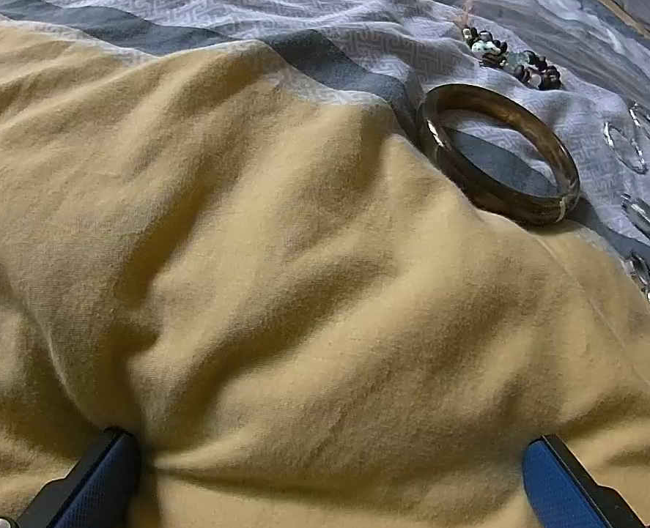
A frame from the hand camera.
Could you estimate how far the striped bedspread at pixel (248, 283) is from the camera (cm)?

10.3 centimeters.

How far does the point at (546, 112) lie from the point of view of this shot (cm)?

21.7 centimeters.

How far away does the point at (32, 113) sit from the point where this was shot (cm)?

12.4 centimeters.

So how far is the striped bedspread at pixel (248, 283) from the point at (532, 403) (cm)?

7.5 centimeters.

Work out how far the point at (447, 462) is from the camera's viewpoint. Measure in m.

0.091 meters.

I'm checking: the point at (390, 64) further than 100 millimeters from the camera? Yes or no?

Yes.

